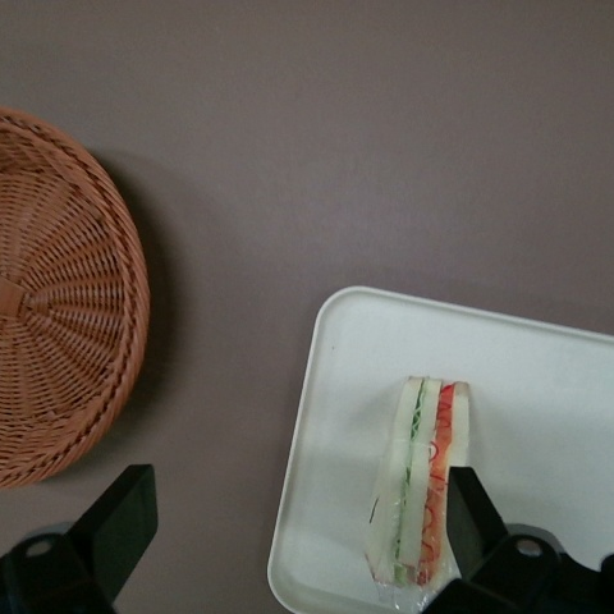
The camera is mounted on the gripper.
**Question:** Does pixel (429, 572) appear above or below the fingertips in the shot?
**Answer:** below

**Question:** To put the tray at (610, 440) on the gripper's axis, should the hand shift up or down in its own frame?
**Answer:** down

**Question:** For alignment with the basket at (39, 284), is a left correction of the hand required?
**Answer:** yes

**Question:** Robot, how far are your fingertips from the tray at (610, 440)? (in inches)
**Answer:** around 11.5in

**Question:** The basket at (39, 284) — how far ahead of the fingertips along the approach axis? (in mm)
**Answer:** around 255mm

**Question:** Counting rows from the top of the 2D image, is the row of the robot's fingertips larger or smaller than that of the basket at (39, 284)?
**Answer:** larger

